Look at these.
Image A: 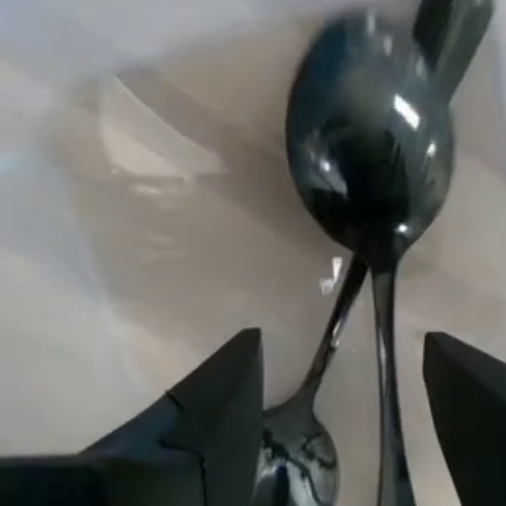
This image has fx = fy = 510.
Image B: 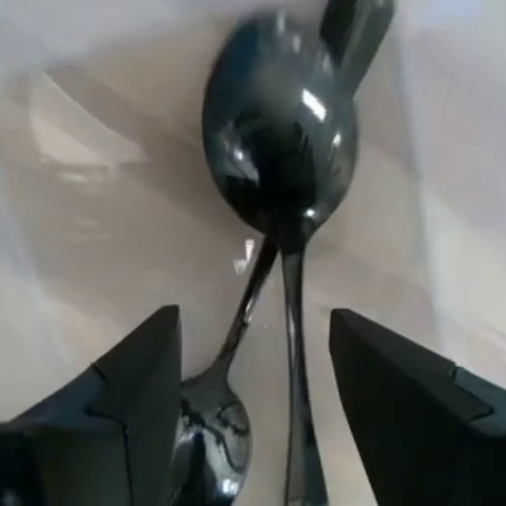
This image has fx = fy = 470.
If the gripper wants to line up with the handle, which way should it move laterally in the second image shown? right
